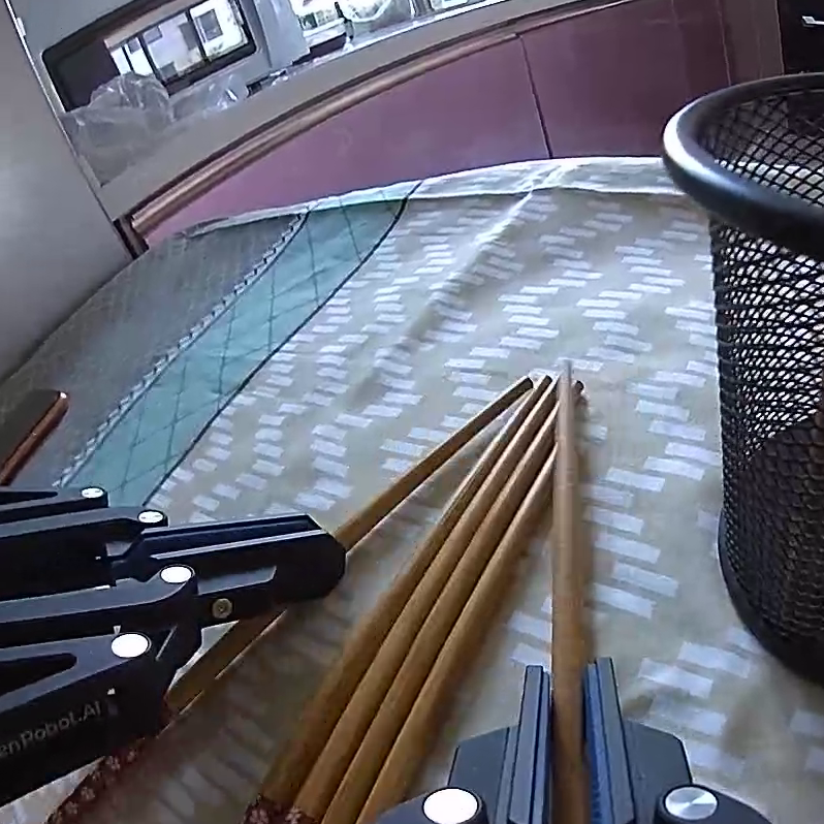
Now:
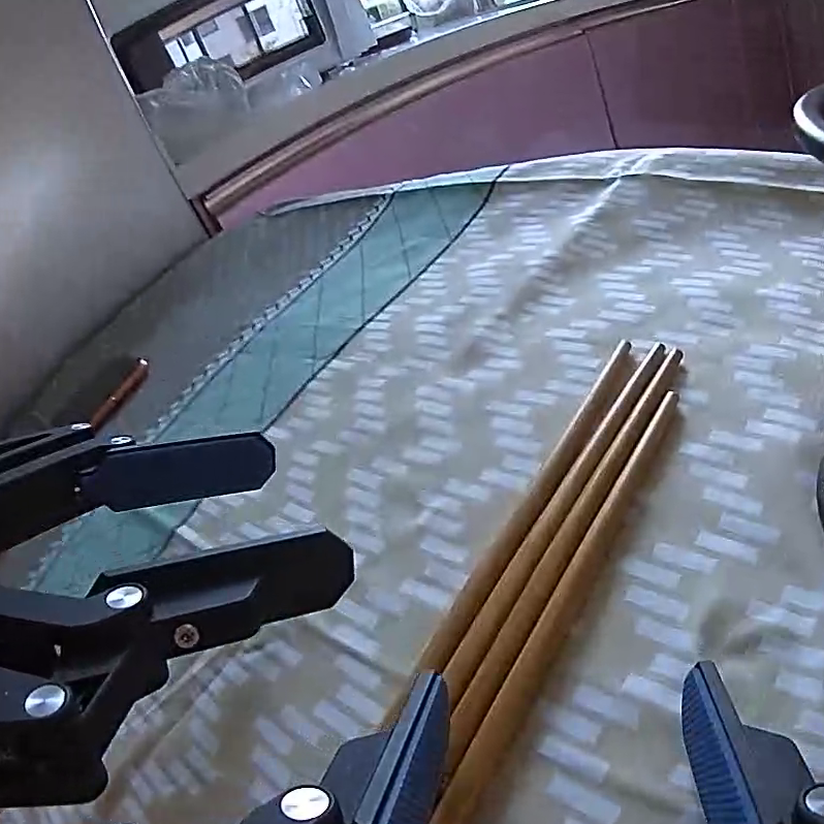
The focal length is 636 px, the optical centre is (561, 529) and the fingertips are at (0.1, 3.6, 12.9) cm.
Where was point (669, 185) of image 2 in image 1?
[581, 198]
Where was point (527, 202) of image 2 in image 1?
[436, 221]
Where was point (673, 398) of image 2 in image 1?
[571, 434]
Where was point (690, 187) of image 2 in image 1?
[603, 200]
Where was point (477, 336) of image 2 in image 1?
[376, 368]
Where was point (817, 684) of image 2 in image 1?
[712, 750]
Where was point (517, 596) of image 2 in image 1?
[405, 654]
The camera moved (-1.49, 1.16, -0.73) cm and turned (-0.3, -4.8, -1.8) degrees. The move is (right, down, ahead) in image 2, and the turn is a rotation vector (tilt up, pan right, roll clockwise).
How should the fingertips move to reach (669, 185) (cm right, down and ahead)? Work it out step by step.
Same point in image 1: (581, 198)
Lens distortion: too large to triangulate
Depth by eye: about 26.5 cm
Right of the camera: about 5.1 cm
Down from the camera: about -16.2 cm
From the fingertips = (right, down, depth) - fingertips = (5.1, -16.2, 26.5) - (0.1, 3.6, 12.9) = (5.0, -19.8, 13.6) cm
Would the fingertips close on that exact spot? no
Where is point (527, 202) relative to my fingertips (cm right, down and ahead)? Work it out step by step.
Same point in image 1: (436, 221)
Lens distortion: too large to triangulate
Depth by eye: about 29.7 cm
Right of the camera: about -1.8 cm
Down from the camera: about -16.9 cm
From the fingertips = (right, down, depth) - fingertips = (-1.8, -16.9, 29.7) - (0.1, 3.6, 12.9) = (-1.9, -20.5, 16.8) cm
Would the fingertips close on that exact spot? no
